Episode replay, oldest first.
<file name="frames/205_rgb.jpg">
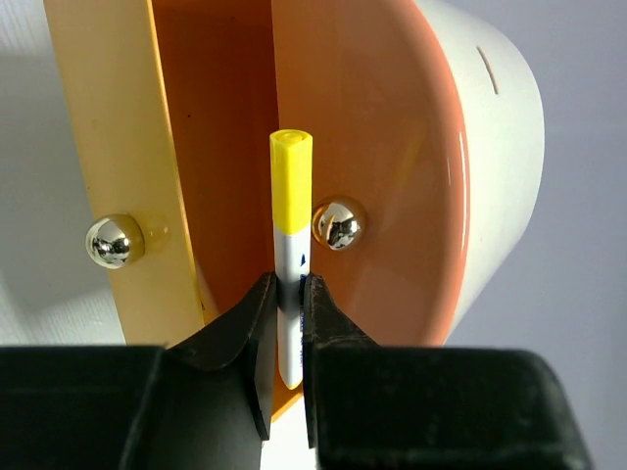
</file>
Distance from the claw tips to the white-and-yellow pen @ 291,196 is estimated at 0.04 metres.
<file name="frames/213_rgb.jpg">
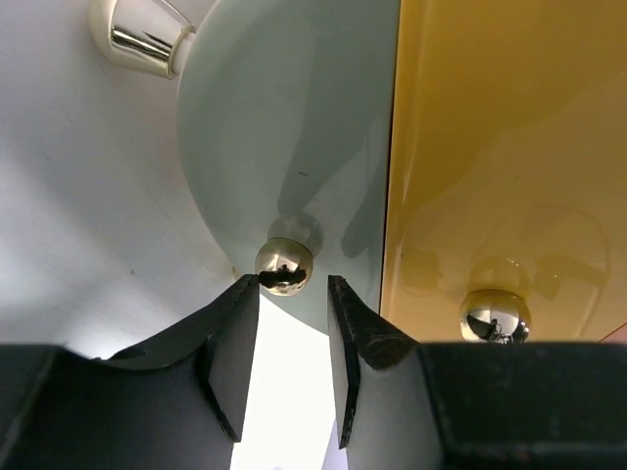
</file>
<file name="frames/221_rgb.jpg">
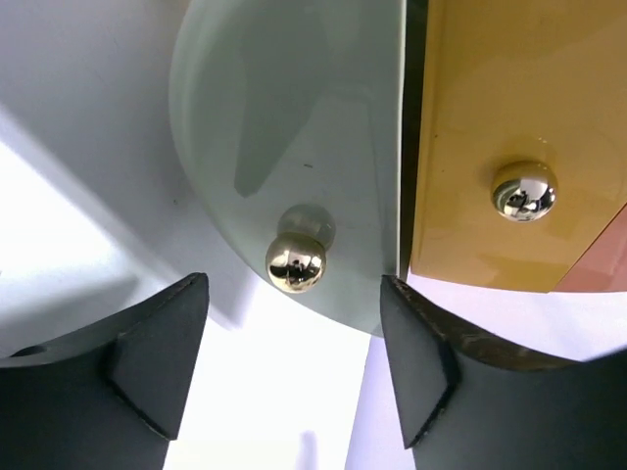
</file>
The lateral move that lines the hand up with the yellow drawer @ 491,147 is 0.07 metres to the right.
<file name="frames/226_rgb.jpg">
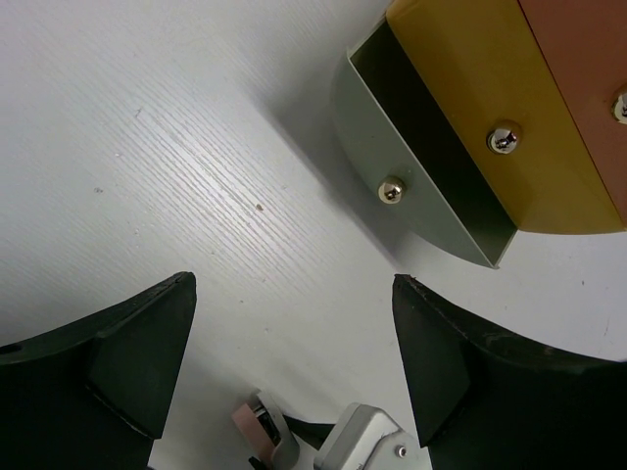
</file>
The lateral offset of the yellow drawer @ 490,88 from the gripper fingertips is 0.12 metres to the right.
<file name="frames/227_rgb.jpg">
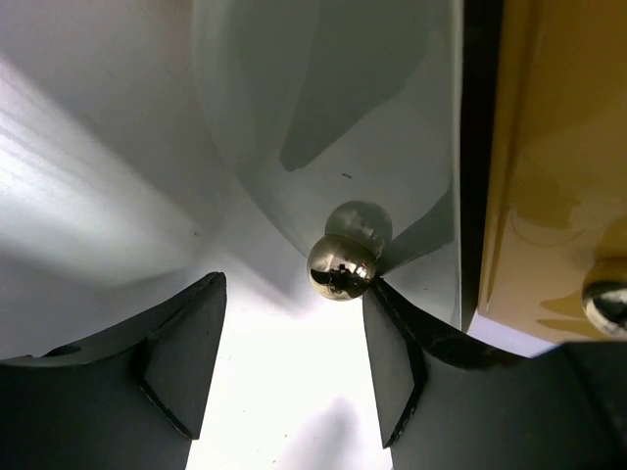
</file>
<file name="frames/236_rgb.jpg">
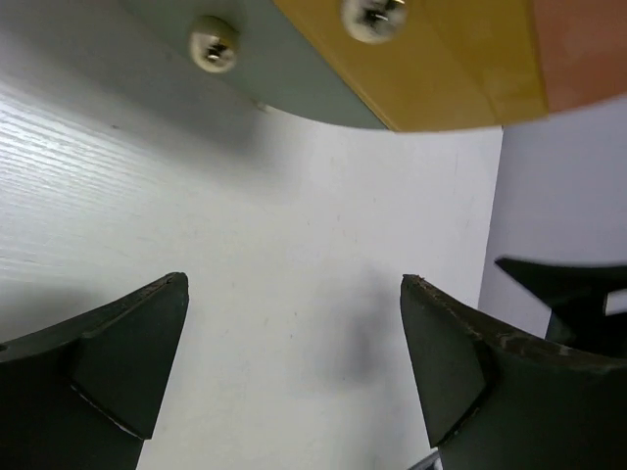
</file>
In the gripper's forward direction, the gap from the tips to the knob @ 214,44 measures 0.08 metres.
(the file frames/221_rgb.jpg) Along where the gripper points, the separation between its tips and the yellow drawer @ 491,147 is 0.03 metres.
